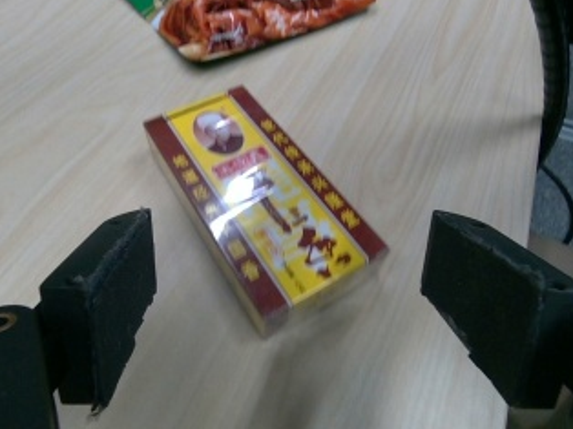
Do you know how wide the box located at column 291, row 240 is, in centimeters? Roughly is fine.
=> I'd put it at 6 cm.
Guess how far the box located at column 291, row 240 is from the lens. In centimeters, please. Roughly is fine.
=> Somewhere near 16 cm.
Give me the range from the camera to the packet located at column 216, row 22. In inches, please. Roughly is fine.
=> Around 11 in.
